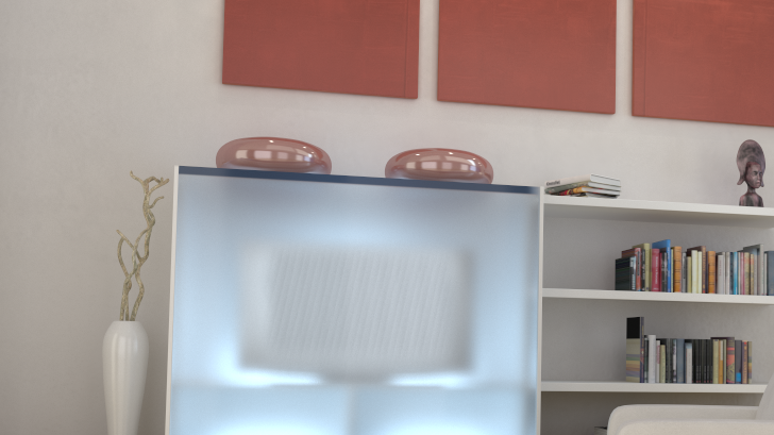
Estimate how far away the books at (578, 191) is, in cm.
495.8
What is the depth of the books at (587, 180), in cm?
497.8
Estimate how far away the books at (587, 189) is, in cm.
497.7
